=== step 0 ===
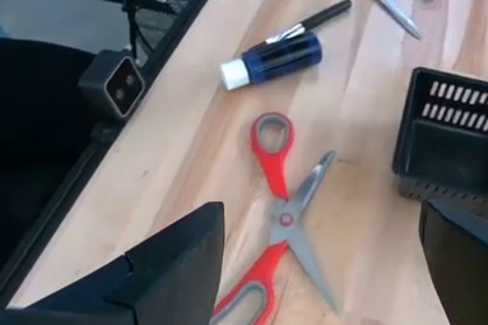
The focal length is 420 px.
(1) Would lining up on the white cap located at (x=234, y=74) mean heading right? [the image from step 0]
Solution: No.
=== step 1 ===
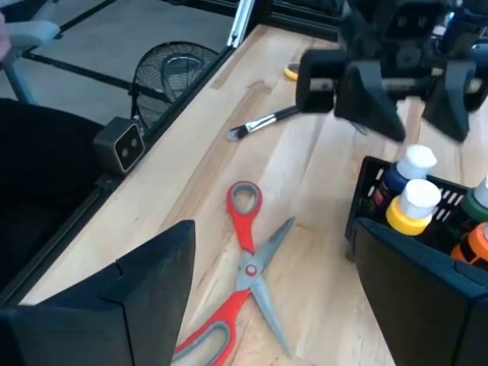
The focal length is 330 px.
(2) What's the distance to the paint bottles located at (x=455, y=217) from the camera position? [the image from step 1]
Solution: 30.4 cm.
